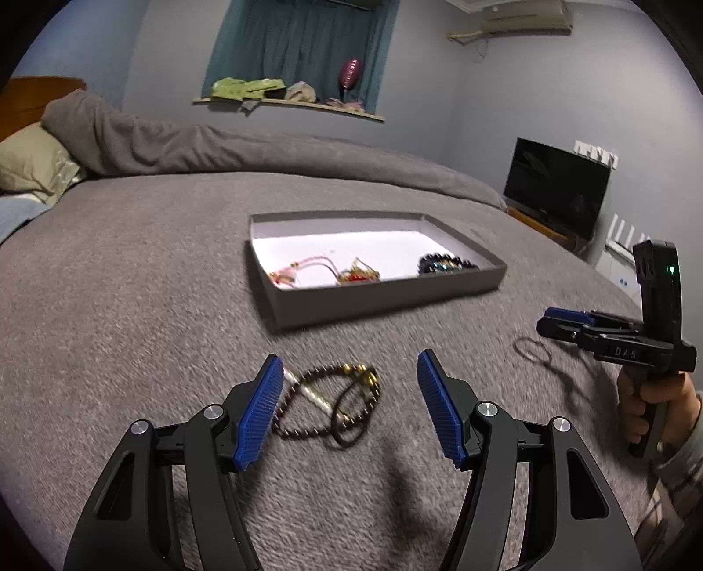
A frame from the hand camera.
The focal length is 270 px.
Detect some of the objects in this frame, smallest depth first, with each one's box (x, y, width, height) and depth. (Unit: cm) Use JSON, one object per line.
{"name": "black hair tie", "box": [330, 378, 40, 71], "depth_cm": 14.3}
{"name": "black beaded bracelet", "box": [272, 364, 108, 84], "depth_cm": 18.2}
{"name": "black beaded bracelet", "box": [418, 253, 60, 21], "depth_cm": 32.6}
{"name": "gray shallow box", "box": [249, 211, 258, 118], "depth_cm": 39.6}
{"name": "black television", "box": [504, 138, 106, 102], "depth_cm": 113.4}
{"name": "pink balloon", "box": [339, 58, 23, 32], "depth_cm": 205.8}

